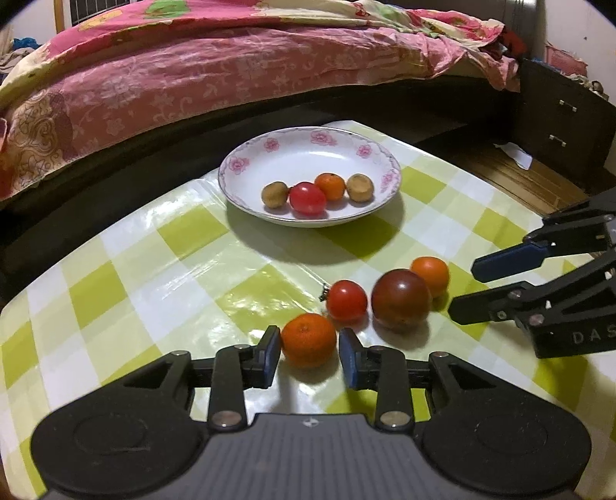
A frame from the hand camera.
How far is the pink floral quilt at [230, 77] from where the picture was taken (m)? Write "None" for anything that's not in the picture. About 0.283 m
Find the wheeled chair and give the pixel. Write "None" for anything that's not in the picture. None
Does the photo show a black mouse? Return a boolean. False
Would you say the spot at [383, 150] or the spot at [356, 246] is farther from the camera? The spot at [383, 150]
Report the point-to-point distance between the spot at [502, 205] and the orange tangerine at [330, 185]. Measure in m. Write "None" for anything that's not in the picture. About 0.214 m
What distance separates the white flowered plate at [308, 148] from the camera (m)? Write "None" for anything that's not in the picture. About 0.334 m
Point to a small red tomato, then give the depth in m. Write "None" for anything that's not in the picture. [347, 301], 0.188 m
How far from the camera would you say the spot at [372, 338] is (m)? About 0.191 m
